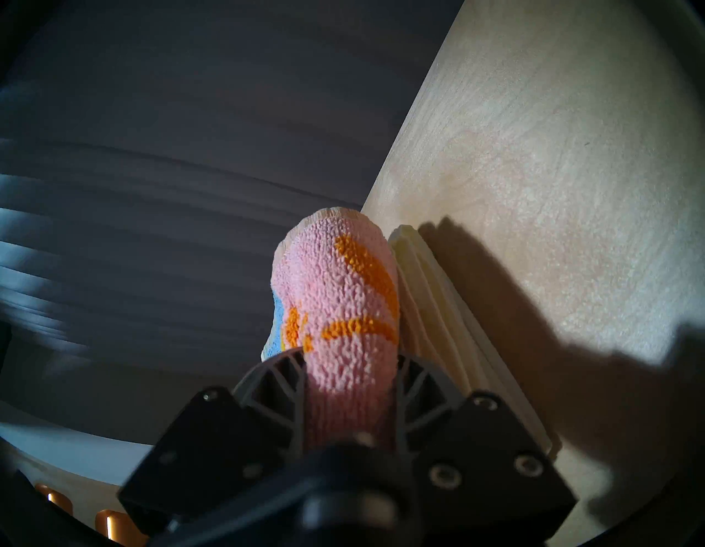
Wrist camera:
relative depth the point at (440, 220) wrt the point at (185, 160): -57 cm
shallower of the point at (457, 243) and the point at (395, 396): The point at (395, 396)
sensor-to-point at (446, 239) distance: 19 cm
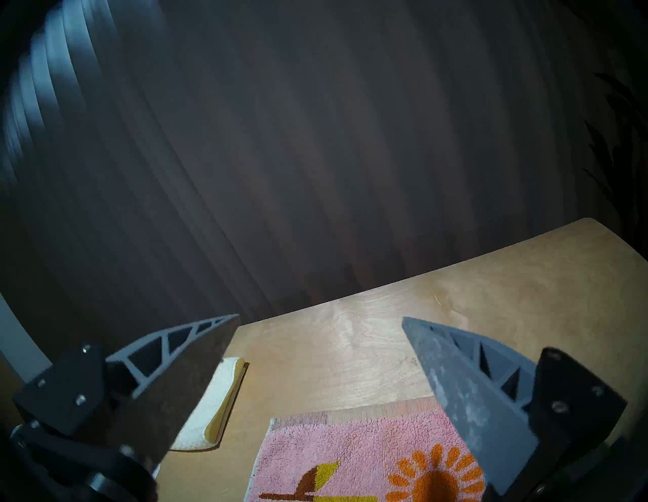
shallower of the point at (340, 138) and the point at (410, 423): The point at (410, 423)
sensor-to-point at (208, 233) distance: 112 cm
